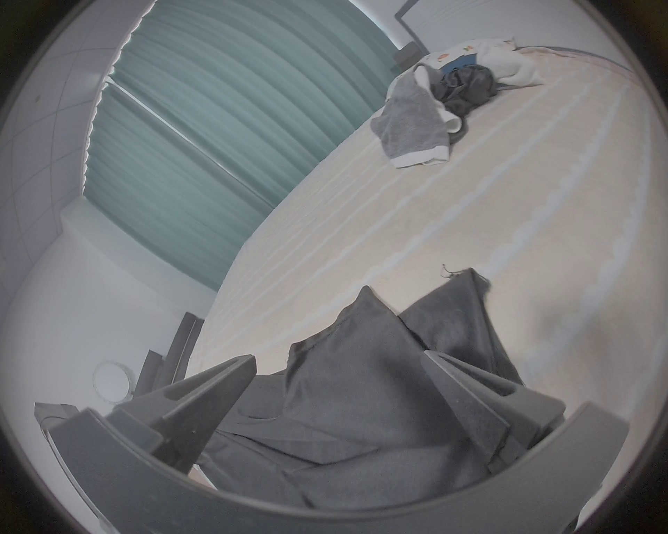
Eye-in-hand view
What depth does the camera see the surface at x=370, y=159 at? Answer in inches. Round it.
17
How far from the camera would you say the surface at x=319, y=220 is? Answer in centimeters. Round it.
44
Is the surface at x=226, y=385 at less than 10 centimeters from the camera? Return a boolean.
True
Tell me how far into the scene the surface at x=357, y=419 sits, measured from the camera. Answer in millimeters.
113
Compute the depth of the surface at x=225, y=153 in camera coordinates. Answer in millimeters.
1248
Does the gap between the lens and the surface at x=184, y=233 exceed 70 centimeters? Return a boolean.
True
